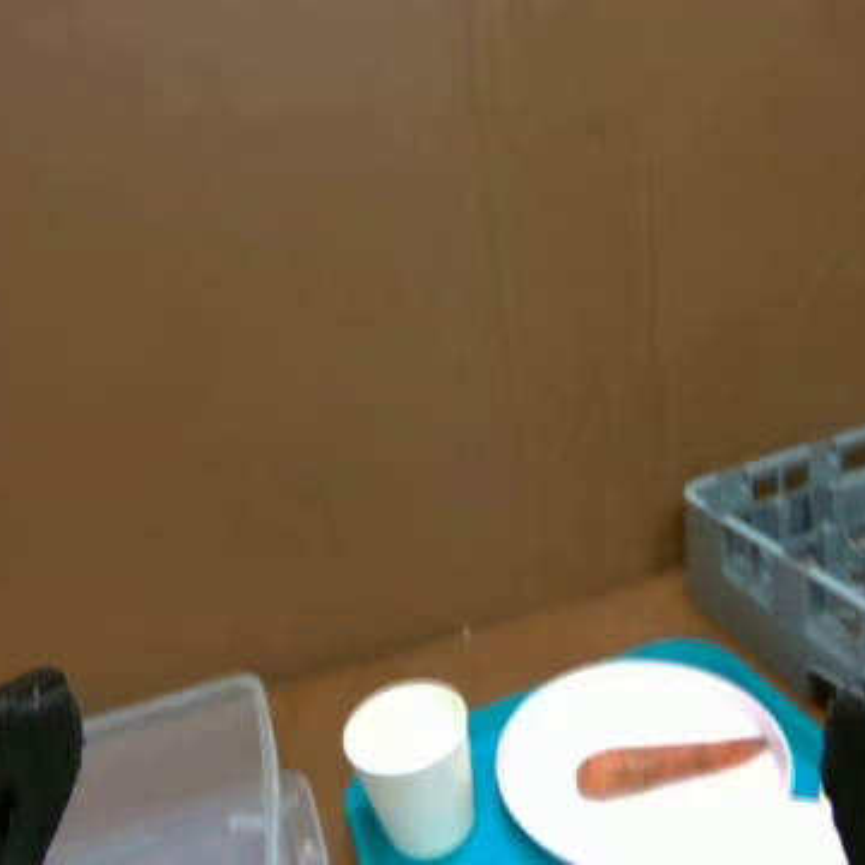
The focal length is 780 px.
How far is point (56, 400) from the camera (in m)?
0.577
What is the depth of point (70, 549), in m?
0.615
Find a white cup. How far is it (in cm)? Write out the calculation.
Pixel: (407, 729)
Endpoints: (356, 774), (468, 766)
Apparent size = sqrt((468 - 356)^2 + (774 - 766)^2) = 112 px
Physical size: about 6.6 cm
Distance = focal length * physical size / apparent size = 780 * 6.6 / 112 = 46.0 cm
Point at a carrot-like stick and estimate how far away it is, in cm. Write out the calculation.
Pixel: (625, 770)
Endpoints: (577, 781), (765, 740)
Apparent size = sqrt((765 - 577)^2 + (781 - 740)^2) = 192 px
Physical size: about 12.6 cm
Distance = focal length * physical size / apparent size = 780 * 12.6 / 192 = 51.2 cm
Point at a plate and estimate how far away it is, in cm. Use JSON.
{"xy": [621, 705], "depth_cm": 57.1}
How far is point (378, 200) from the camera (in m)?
0.581
